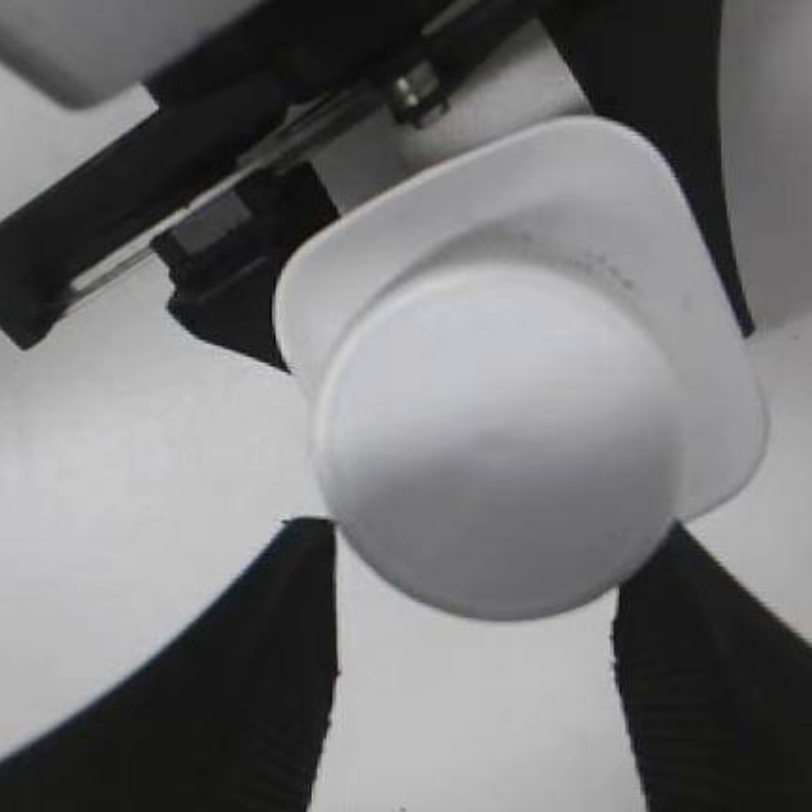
Suppose a coordinate system puts the round cap near (493, 439) at a higher x than the squarish bottle shoulder near (678, 289). Toward which image side, left or right, does x increase?
left
If this photo were rotated 90 degrees counterclockwise, would the round cap near (493, 439) be below or above the squarish bottle shoulder near (678, 289)?
below
